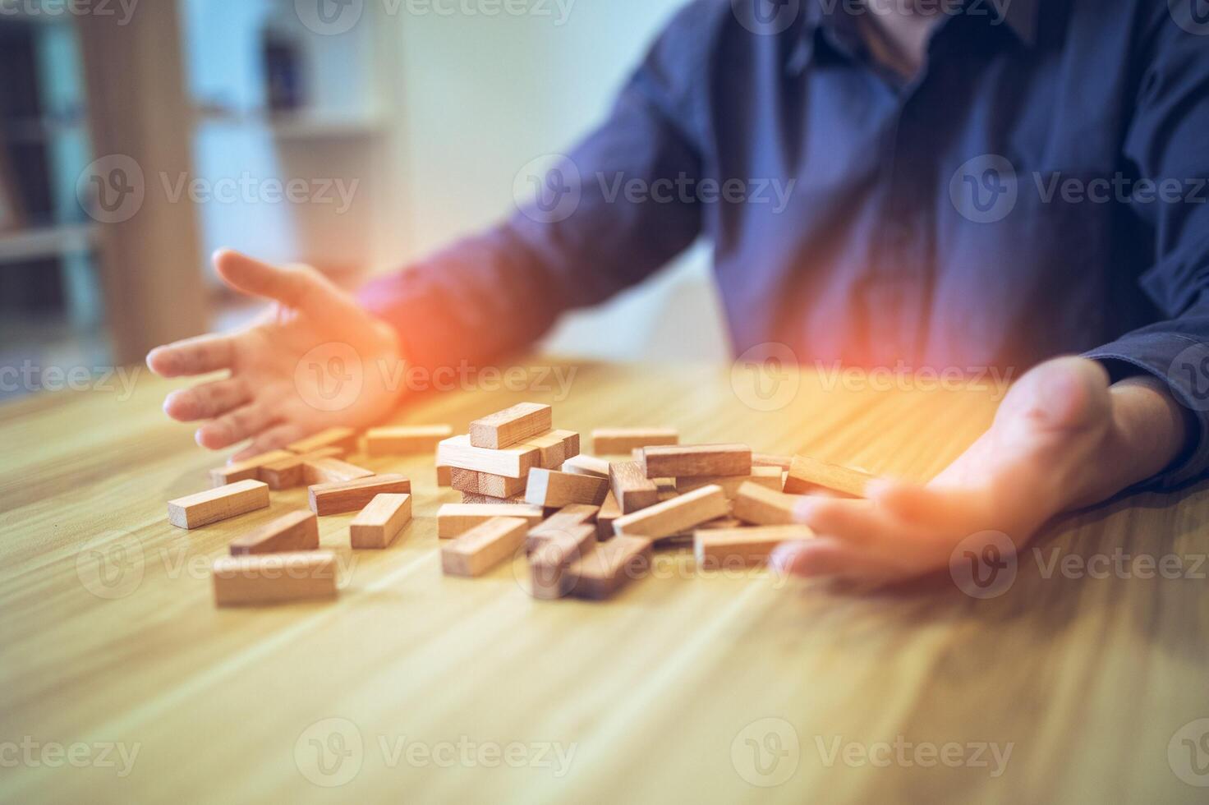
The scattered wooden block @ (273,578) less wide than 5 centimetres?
yep
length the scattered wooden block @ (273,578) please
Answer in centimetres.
6.2
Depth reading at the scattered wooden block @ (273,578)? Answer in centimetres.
63.0
